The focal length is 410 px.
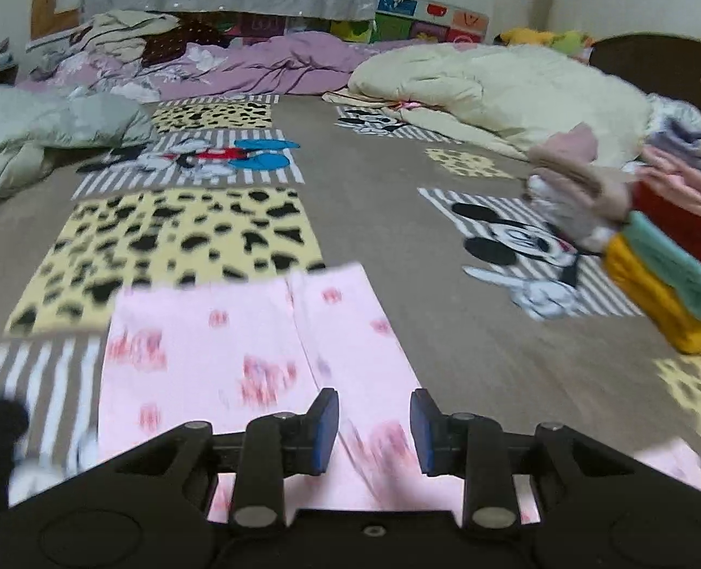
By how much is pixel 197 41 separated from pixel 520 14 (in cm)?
141.7

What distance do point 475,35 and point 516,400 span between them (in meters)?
1.764

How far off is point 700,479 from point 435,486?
0.783 ft

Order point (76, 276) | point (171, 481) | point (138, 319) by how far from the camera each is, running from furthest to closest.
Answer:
point (76, 276) > point (138, 319) > point (171, 481)

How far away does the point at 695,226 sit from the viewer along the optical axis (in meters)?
0.307

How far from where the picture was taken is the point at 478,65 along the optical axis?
86.9cm

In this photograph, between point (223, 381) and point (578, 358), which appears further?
point (578, 358)

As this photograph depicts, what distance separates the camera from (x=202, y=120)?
79.9 centimetres

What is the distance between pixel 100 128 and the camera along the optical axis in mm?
588

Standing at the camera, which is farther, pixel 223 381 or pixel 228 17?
pixel 228 17

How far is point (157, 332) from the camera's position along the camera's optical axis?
0.277 meters

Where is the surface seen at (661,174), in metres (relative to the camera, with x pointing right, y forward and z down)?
(0.349, 0.346, -0.132)

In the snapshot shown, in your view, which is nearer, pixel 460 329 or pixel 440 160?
pixel 460 329

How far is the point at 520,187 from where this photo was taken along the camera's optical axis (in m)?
0.646

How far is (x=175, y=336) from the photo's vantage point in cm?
27.7

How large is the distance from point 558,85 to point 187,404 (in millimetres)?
1006

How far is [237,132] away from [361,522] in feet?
2.576

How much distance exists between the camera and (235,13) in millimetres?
1251

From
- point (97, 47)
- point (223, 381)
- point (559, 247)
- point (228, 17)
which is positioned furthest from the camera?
point (228, 17)

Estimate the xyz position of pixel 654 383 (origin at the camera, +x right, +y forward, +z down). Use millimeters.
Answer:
(286, 294, 90)

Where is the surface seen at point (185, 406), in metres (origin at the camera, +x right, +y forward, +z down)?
(-0.105, 0.231, 0.075)

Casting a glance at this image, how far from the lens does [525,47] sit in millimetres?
941

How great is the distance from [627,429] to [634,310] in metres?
0.203
